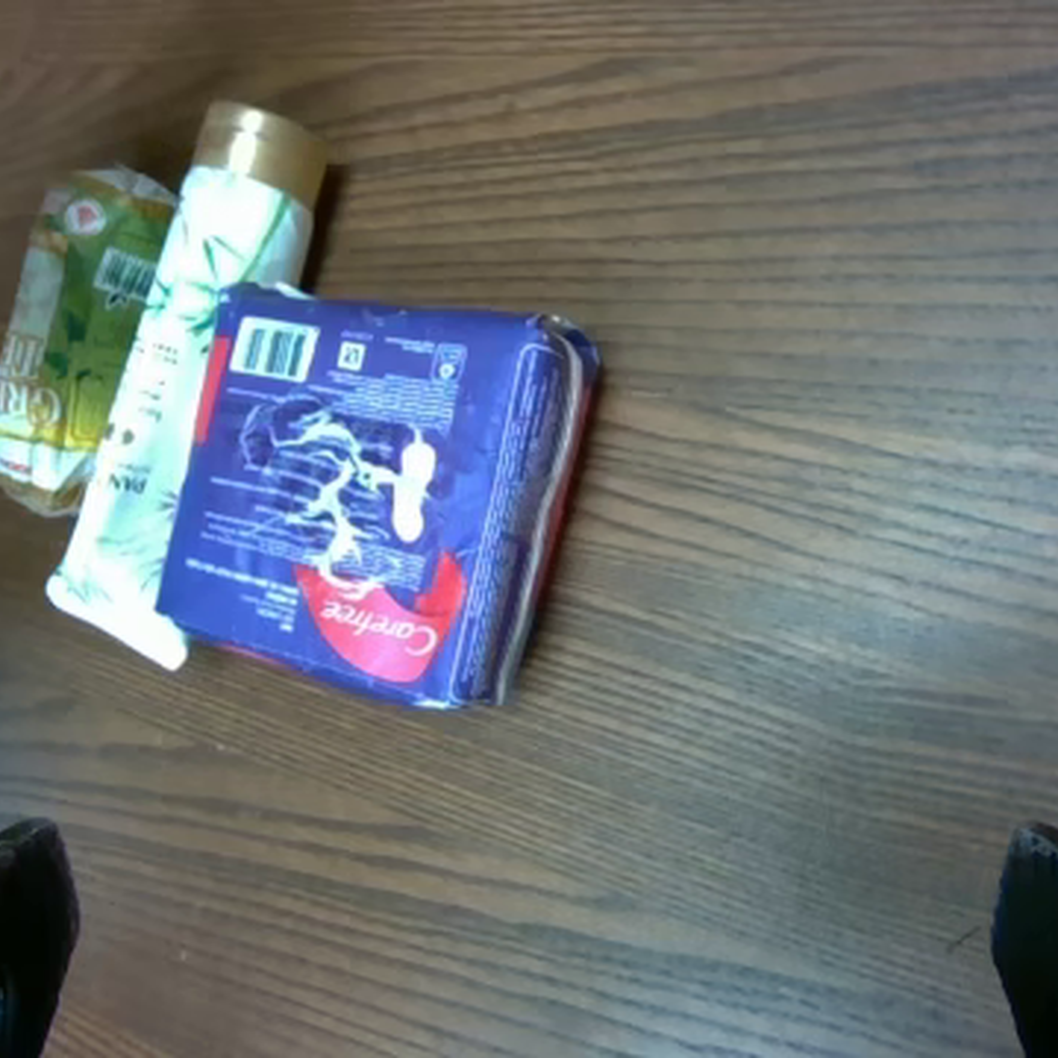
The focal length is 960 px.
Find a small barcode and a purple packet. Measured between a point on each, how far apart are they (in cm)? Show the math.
Small barcode: at (274, 351), depth ≈ 31.1 cm
Purple packet: at (392, 415), depth ≈ 29.3 cm
Offset in the image plane ≈ 4.7 cm
Depth offset = 31.1 − 29.3 = 1.8 cm
Distance = √(offset in the image plane² + depth offset²) = √(4.7² + 1.8²) = 5.0 cm
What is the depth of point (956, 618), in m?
0.279
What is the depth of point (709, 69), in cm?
32.7
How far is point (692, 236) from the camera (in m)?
0.324
